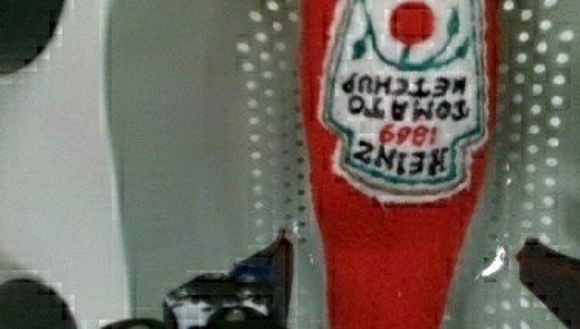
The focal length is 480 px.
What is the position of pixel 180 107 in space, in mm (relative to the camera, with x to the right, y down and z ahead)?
(-43, -22, 190)

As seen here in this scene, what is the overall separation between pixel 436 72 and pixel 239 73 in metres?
0.08

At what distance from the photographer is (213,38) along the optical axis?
7.34 inches

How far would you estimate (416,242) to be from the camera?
0.535ft

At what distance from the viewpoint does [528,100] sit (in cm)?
18.7

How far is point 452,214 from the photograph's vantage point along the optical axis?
0.16 metres

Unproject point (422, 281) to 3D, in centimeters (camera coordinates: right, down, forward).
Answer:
(4.6, 4.1, 16.5)

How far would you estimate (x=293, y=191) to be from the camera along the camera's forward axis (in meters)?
0.20

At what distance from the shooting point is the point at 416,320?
167 mm

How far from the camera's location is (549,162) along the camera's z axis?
0.620ft

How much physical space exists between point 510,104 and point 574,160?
1.33 inches

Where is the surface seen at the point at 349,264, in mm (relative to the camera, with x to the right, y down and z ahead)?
(21, 35, 168)

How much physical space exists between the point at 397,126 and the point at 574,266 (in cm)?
6.6

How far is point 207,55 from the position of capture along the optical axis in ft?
0.61

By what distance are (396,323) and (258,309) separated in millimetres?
76

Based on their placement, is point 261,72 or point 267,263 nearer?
point 267,263

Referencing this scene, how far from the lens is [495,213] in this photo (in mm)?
197

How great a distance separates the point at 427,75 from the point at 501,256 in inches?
3.82

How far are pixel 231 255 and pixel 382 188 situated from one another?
73mm

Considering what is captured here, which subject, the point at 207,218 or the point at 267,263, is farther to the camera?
the point at 207,218
